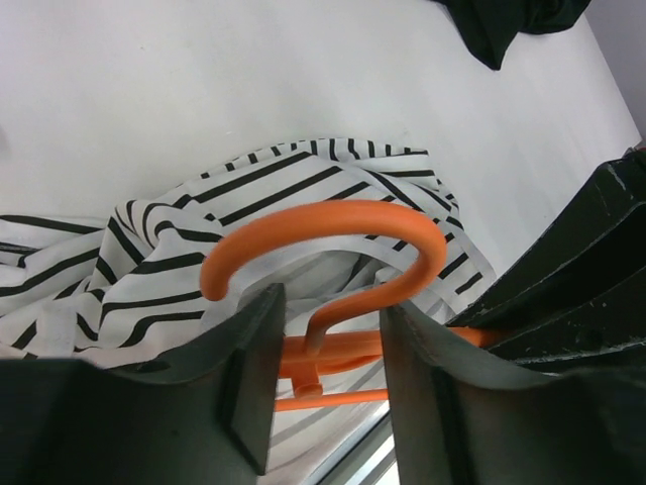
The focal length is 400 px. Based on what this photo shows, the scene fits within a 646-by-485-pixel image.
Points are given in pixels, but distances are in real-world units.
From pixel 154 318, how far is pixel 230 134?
6.06 inches

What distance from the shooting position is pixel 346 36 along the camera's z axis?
349 mm

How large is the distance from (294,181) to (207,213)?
63 millimetres

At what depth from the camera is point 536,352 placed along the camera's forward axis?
6.09 inches

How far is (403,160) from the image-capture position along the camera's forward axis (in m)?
0.33

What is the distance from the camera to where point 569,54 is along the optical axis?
504 millimetres

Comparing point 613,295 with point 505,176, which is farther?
point 505,176

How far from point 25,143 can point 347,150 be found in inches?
8.76

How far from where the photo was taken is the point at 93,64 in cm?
25.5

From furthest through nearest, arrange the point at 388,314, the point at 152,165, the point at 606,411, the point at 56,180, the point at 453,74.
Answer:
the point at 453,74 → the point at 152,165 → the point at 56,180 → the point at 388,314 → the point at 606,411

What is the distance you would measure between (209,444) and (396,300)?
0.216 ft

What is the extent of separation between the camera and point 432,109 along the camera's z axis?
383mm

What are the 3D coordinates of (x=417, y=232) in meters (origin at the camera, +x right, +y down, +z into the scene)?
(0.019, -0.002, 0.084)

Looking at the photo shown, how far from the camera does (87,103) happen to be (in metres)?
0.25

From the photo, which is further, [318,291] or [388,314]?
[318,291]

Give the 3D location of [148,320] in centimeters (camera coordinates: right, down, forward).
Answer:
(-8.7, 3.8, 18.9)

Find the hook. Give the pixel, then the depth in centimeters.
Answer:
(333, 223), 7.8 centimeters

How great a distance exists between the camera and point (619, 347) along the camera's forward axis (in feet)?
0.43
